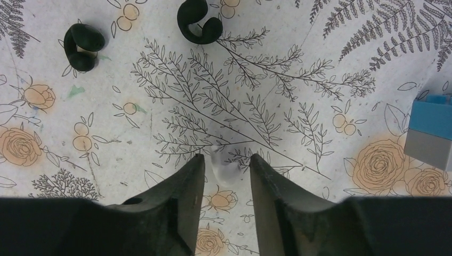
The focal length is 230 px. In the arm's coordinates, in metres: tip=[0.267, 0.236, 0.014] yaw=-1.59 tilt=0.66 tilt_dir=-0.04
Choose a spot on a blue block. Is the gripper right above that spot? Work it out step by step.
Blue block: at (430, 120)
Spot straight below the gripper: (226, 153)
Gap right in the picture ≈ 0.128 m
Gap up in the picture ≈ 0.025 m
Picture right, in the arm's axes = (cos(yaw), sin(yaw)) = (cos(-1.59), sin(-1.59)) = (-0.019, -1.000)
Picture up, in the arm's axes = (-sin(yaw), cos(yaw)) = (1.000, -0.019)
Move = gap right × picture right + gap up × picture up = 0.128 × (-0.019, -1.000) + 0.025 × (1.000, -0.019) = (0.023, -0.128) m
Goal = tip + move = (0.267, 0.236) + (0.023, -0.128) = (0.290, 0.108) m
Length of the move = √(0.023² + (-0.128)²) = 0.130 m
Lined up (within 0.02 m)? 0.130 ≥ 0.02, so no
